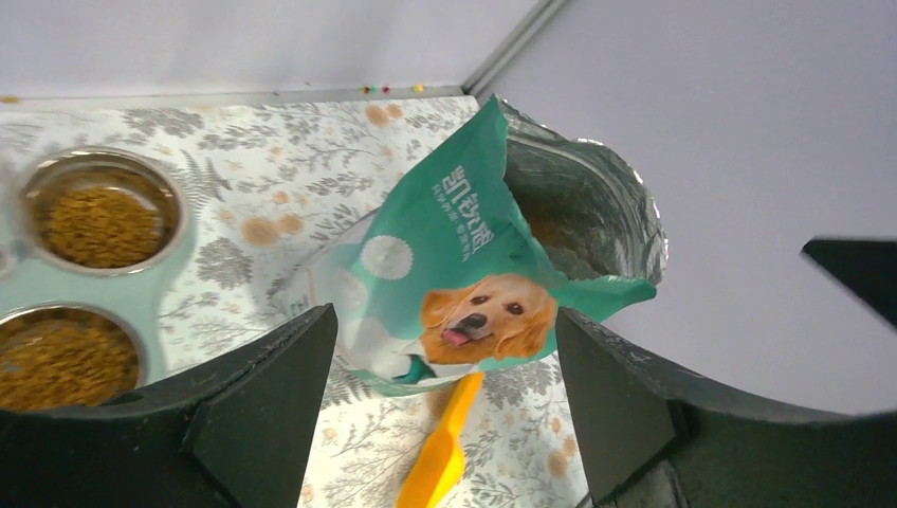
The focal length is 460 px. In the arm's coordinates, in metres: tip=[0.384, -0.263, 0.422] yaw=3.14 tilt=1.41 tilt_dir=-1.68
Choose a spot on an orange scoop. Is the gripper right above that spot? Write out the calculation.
Orange scoop: at (437, 471)
Spot straight below the gripper: (217, 444)
Offset right in the image ≈ 0.225 m
Offset up in the image ≈ -0.018 m
Image right, in the arm's axes = (cos(yaw), sin(yaw)) = (cos(3.14), sin(3.14)) = (-1.000, 0.002)
Image up, in the arm's axes = (-sin(yaw), cos(yaw)) = (-0.002, -1.000)
Move = offset right * image right + offset up * image up = 0.225 * (-1.000, 0.002) + (-0.018) * (-0.002, -1.000) = (-0.225, 0.018) m
Target = tip + move = (0.384, -0.263) + (-0.225, 0.018) = (0.159, -0.245) m
Distance to move = sqrt((-0.225)^2 + 0.018^2) = 0.226 m
Lined up (within 0.02 m)? 0.226 >= 0.02, so no
